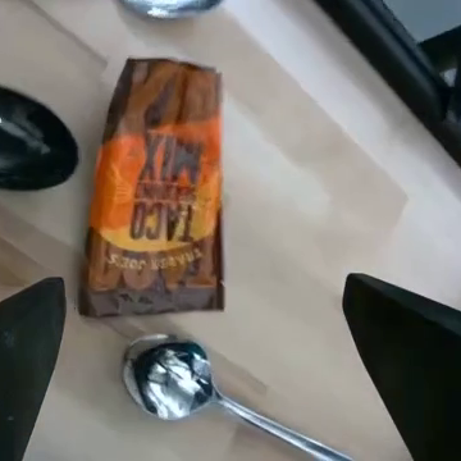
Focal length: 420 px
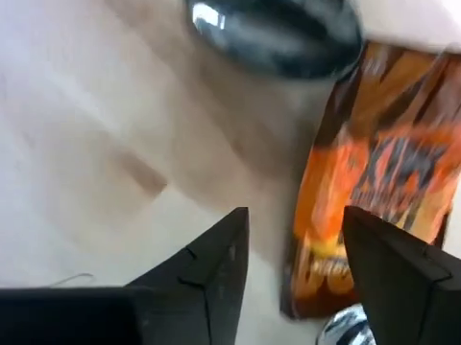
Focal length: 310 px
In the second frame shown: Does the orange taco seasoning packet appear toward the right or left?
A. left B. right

B. right

